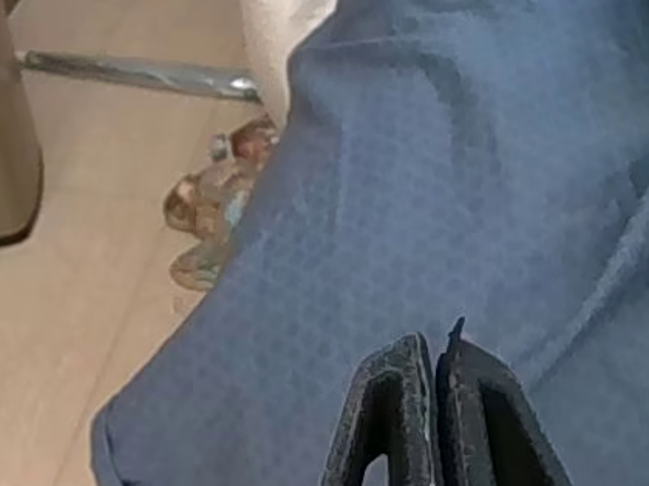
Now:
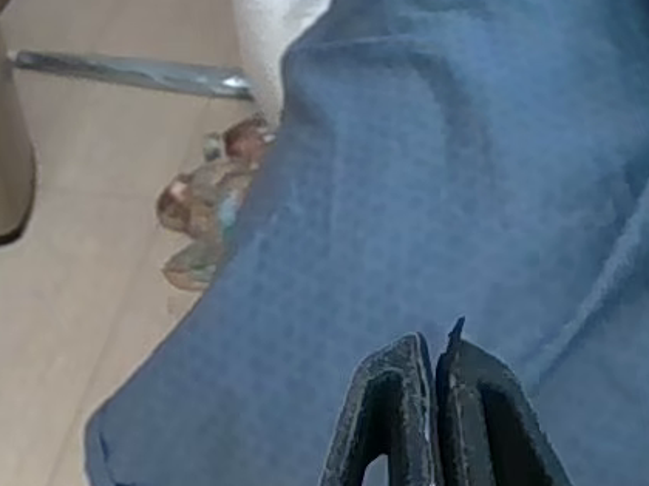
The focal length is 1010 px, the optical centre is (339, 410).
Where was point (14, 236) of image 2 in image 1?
[22, 236]
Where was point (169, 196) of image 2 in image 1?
[176, 197]
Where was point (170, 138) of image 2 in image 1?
[177, 139]
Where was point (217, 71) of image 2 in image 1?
[224, 73]
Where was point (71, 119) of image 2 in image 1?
[79, 120]
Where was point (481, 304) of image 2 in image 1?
[483, 303]
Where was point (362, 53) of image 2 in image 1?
[368, 53]
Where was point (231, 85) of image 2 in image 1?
[238, 87]
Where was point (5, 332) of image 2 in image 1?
[12, 331]
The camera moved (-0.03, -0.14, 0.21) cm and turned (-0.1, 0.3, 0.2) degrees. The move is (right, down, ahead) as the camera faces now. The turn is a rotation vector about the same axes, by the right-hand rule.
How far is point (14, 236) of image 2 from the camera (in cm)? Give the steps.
Same point in image 1: (22, 236)
Lens distortion: small
With the camera's turn undone = (22, 236) rotated by (0.1, -0.3, -0.2) degrees = (15, 235)
Parallax in x = 15 - 14 = 1 px, too small to triangulate
Depth by eye ≈ 127.0 cm
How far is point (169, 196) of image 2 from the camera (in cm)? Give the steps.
Same point in image 1: (176, 197)
Lens distortion: small
With the camera's turn undone = (176, 197) rotated by (0.1, -0.3, -0.2) degrees = (170, 196)
Parallax in x = 170 - 169 = 1 px, too small to triangulate
Depth by eye ≈ 127.5 cm
